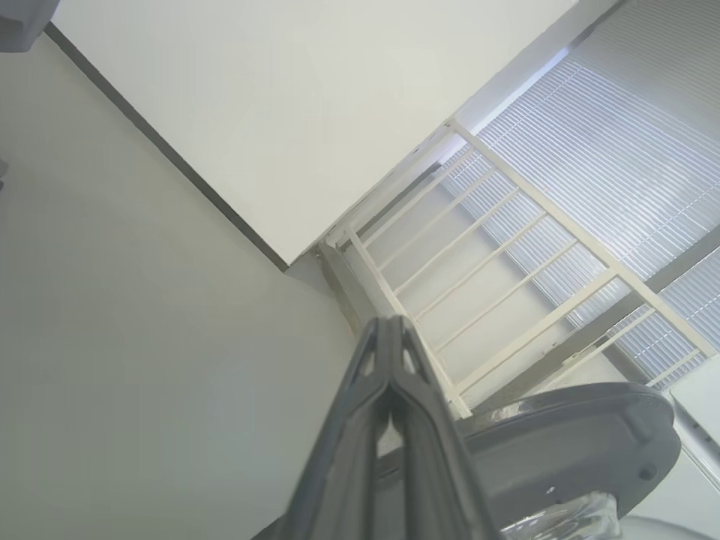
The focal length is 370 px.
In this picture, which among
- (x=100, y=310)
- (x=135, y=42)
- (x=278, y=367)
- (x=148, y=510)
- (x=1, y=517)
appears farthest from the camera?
(x=135, y=42)

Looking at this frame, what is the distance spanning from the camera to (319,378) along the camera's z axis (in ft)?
3.793

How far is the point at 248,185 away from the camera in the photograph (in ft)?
4.619

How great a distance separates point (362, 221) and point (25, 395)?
1334 millimetres

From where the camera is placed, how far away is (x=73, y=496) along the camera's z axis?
531 mm

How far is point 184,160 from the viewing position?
141.3 cm

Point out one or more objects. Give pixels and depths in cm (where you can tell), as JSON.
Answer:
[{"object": "white wall", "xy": [279, 112], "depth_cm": 131.9}, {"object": "white railing", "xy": [519, 285]}]

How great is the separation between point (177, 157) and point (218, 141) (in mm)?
176

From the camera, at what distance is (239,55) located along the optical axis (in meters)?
1.283

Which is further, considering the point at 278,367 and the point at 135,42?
the point at 135,42

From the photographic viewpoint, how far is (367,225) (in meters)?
1.740

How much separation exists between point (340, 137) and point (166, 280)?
739 millimetres

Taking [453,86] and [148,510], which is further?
[453,86]

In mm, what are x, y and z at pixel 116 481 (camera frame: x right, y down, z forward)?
(-366, 321, 583)

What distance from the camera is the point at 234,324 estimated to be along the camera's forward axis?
1.050m

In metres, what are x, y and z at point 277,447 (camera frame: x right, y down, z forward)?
(-0.183, 0.400, 0.849)

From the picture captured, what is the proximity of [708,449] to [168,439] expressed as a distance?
82.5 cm

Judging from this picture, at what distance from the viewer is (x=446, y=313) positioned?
1440 millimetres
